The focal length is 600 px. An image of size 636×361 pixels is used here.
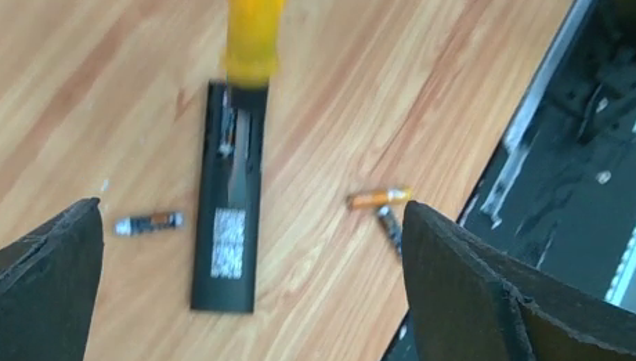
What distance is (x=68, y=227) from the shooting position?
115mm

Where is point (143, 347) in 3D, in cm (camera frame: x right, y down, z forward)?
(-10.8, 10.2, 36.4)

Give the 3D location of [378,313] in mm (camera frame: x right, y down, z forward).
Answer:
(38, 87, 407)

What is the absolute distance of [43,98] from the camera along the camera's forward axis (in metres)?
0.370

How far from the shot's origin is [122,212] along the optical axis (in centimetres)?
37.4

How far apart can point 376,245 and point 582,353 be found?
0.344m

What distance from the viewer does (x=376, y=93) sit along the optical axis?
17.07 inches

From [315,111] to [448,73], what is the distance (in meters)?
0.108

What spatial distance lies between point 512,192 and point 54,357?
1.267ft

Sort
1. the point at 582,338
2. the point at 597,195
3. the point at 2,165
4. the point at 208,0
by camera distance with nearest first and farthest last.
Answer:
1. the point at 582,338
2. the point at 2,165
3. the point at 208,0
4. the point at 597,195

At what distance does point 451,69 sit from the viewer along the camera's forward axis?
17.82 inches

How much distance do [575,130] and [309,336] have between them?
252 mm

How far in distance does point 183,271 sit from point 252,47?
23.8 centimetres

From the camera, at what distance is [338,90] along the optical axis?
426 mm

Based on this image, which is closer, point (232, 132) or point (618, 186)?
point (232, 132)

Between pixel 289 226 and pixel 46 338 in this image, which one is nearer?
pixel 46 338

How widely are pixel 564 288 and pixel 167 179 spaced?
12.51 inches

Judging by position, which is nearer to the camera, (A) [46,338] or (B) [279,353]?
(A) [46,338]

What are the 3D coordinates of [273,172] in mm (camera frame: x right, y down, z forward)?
(-32, -6, 404)

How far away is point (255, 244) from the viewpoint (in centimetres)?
38.0

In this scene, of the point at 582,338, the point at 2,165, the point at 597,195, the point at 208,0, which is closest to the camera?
the point at 582,338

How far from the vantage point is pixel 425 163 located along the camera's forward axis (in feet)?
1.425

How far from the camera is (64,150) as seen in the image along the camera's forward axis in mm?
369
